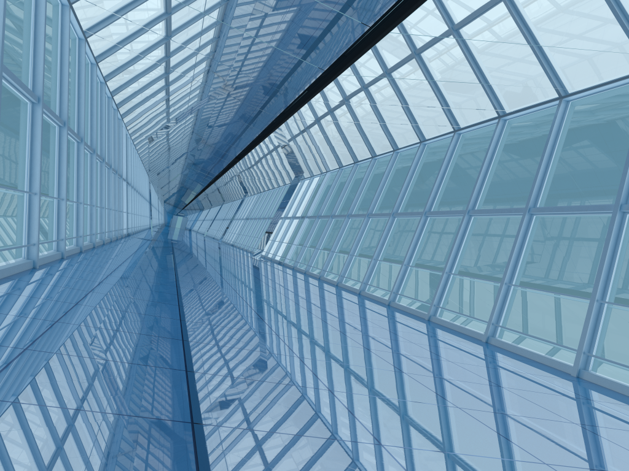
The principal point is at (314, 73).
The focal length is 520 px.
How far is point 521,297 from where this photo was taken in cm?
3802

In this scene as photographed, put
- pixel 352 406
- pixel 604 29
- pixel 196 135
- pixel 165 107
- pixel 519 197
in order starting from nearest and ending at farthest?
pixel 352 406 → pixel 604 29 → pixel 165 107 → pixel 196 135 → pixel 519 197

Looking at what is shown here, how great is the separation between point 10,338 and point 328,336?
3.54m

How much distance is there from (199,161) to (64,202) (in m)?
15.4

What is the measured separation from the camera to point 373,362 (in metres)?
4.93

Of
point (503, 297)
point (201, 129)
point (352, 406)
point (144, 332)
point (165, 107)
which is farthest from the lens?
point (201, 129)

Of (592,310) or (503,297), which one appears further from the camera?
(503,297)

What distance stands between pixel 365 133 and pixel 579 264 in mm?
36672

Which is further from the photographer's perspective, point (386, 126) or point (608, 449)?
point (386, 126)

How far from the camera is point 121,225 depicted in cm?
2012

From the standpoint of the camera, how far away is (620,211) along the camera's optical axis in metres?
7.30

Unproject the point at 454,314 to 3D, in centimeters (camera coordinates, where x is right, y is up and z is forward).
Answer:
(917, -1586, 3414)

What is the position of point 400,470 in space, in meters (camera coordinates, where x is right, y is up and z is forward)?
(0.41, -1.88, 2.47)

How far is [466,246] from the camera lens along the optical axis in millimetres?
36137

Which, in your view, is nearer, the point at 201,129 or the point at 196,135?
the point at 201,129

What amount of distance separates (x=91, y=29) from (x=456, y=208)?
31521 mm

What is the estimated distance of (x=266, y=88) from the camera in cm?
1019

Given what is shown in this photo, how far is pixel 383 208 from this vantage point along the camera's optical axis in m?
34.1

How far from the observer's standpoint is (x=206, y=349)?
4.16 m

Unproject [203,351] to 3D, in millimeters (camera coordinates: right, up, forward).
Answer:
(-871, -2187, 4085)

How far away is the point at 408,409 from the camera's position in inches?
140

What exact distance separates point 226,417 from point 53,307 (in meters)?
2.73

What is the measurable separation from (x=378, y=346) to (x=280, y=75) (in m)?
4.67
